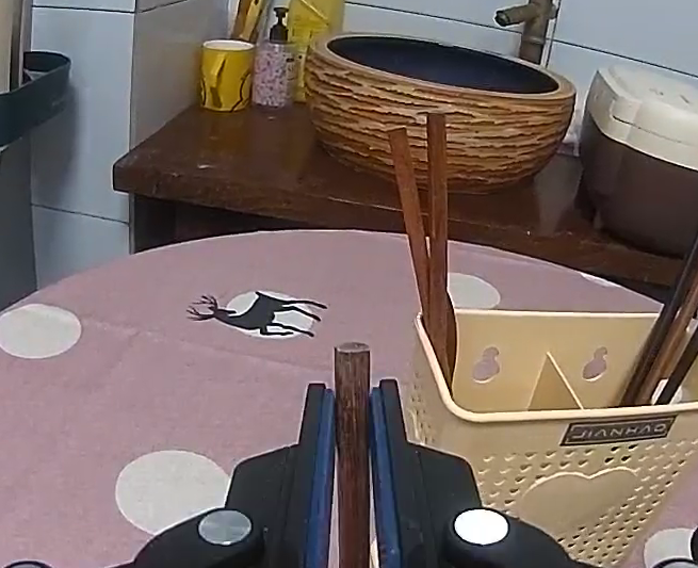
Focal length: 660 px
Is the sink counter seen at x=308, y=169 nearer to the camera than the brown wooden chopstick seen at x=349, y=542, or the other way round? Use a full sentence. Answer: Of the brown wooden chopstick seen at x=349, y=542 and the sink counter seen at x=308, y=169, the one in front from the camera's view is the brown wooden chopstick.
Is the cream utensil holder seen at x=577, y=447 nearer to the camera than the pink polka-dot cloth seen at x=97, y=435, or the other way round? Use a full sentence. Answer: Of the pink polka-dot cloth seen at x=97, y=435 and the cream utensil holder seen at x=577, y=447, the one in front from the camera's view is the cream utensil holder.
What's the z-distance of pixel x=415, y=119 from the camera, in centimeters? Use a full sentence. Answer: The estimated depth of pixel x=415, y=119 from the camera is 75.0 centimeters.
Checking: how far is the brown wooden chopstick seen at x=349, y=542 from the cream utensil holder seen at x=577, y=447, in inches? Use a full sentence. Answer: The distance of the brown wooden chopstick seen at x=349, y=542 from the cream utensil holder seen at x=577, y=447 is about 6.0 inches.
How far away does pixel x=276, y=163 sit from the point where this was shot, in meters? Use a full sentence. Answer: The distance from the camera to pixel x=276, y=163 is 0.849 meters.
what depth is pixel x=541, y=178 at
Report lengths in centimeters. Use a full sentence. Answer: From the lens, pixel x=541, y=178 is about 93.7 centimeters away.
